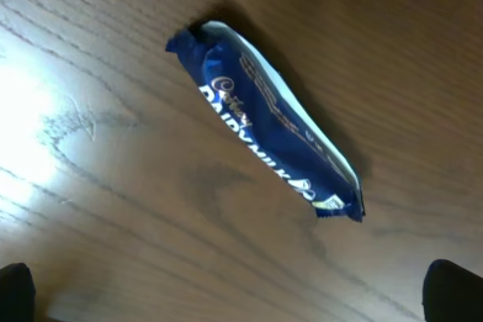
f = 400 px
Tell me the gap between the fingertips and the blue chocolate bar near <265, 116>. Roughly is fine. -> It measures 0.13 metres.
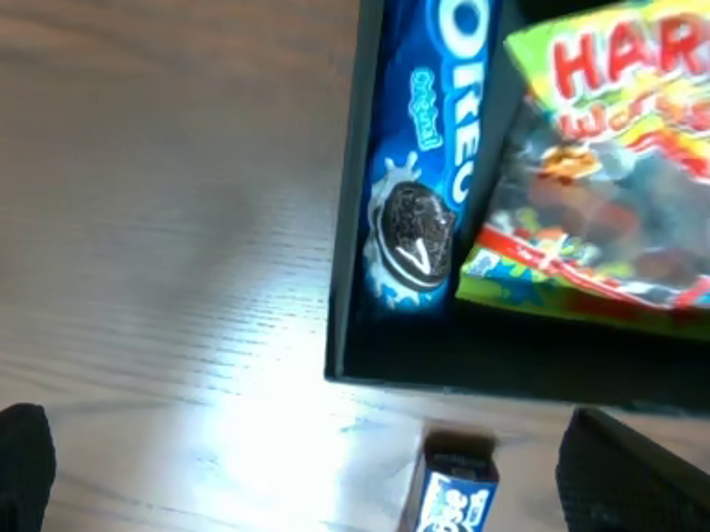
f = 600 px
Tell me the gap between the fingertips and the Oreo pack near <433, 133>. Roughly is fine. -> It measures 0.17 metres.
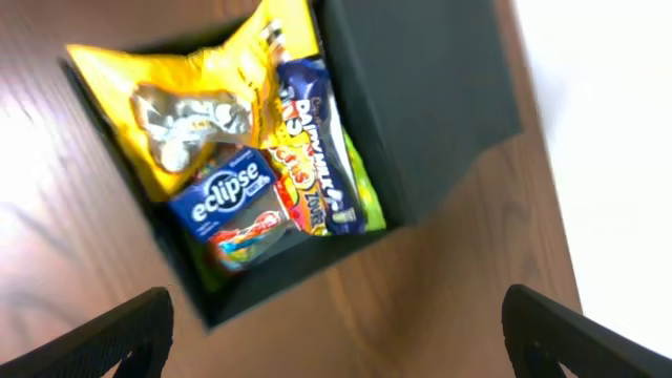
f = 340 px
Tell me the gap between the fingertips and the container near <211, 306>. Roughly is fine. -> It measures 0.21 metres.
